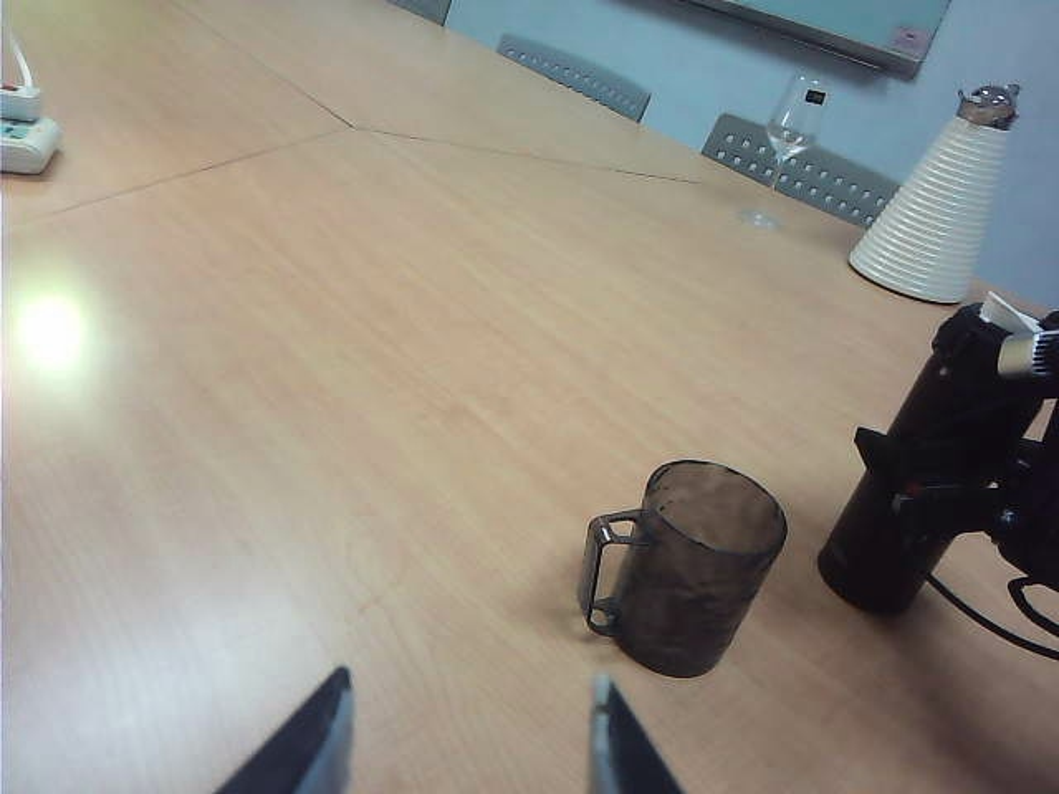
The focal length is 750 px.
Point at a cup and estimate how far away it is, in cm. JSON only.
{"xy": [712, 583], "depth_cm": 37.7}
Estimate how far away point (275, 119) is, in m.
1.089
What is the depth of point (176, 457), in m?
0.482
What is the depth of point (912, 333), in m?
0.919
